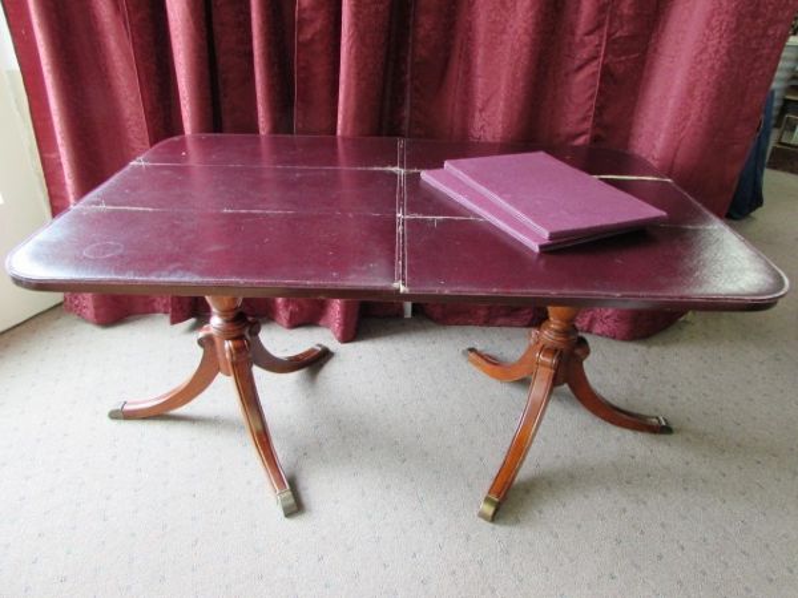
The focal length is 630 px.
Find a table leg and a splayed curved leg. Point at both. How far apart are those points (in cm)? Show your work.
Table leg: pixel (234, 363), depth ≈ 153.0 cm
Splayed curved leg: pixel (257, 420), depth ≈ 157.3 cm
Difference across the image ≈ 15.5 cm
Depth difference = 157.3 − 153.0 = 4.3 cm
Straight-line distance = √(difference across the image² + depth difference²) = √(15.5² + 4.3²) = 16.1 cm
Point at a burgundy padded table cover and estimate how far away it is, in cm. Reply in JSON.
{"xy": [374, 230], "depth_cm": 117.0}
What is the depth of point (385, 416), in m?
1.78
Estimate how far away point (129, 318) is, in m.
2.12
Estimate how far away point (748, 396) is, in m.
1.91
